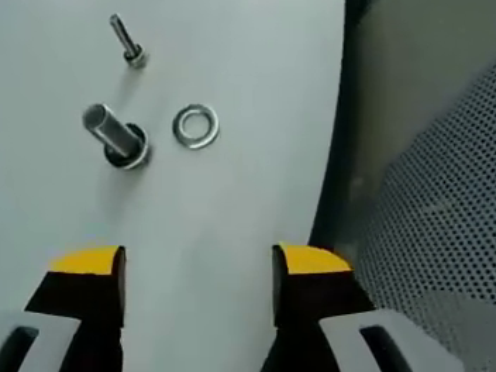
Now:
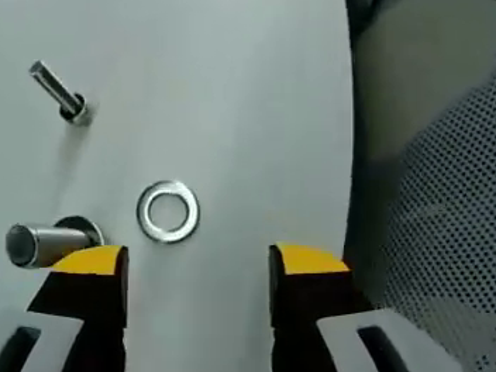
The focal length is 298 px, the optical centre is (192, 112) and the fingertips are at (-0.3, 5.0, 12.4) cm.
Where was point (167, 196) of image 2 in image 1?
[197, 115]
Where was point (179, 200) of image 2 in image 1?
[205, 118]
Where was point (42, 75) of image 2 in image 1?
[117, 22]
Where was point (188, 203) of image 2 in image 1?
[212, 119]
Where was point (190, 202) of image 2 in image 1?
[214, 118]
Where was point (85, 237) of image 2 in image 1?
[136, 140]
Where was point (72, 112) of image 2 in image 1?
[132, 55]
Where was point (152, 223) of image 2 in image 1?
[185, 132]
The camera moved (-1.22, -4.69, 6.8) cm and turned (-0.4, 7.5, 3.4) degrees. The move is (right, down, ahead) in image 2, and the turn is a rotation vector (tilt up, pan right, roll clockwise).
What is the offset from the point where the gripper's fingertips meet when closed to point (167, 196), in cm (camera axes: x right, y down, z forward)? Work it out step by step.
Match in image 1: (197, 115)
Lens distortion: small
Without the rotation = (197, 115) rotated by (0.4, -7.5, -3.4) degrees = (158, 114)
Parallax in y = 114 - 196 = -82 px
Pixels from centre = 114 - 112 = 2 px
Depth = (focal length * move down - pixels from centre * move ahead) / parallax = (298 * (-4.69) - 2 * 6.8) / (-82) = (-1397.62 - 13.6) / (-82) = -1411.22 / (-82) = 17.2 cm
Right of the camera ~ -1.4 cm
Down from the camera ~ 5.0 cm
From the fingertips = (right, down, depth) - fingertips = (-1.4, 5.0, 17.2) - (-0.3, 5.0, 12.4) = (-1.1, 0.0, 4.8) cm
If I closed now, would that point be between the fingertips? no
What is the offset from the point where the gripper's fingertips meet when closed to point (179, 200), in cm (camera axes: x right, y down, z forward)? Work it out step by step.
Match in image 1: (205, 118)
Lens distortion: small
Without the rotation = (205, 118) rotated by (0.4, -7.5, -3.4) degrees = (166, 116)
Parallax in y = 116 - 200 = -84 px
Pixels from centre = 116 - 112 = 4 px
Depth = (focal length * move down - pixels from centre * move ahead) / parallax = (298 * (-4.69) - 4 * 6.8) / (-84) = (-1397.62 - 27.2) / (-84) = -1424.82 / (-84) = 17.0 cm
Right of the camera ~ -0.7 cm
Down from the camera ~ 5.2 cm
From the fingertips = (right, down, depth) - fingertips = (-0.7, 5.2, 17.0) - (-0.3, 5.0, 12.4) = (-0.4, 0.2, 4.6) cm
If I closed now, would that point be between the fingertips? no
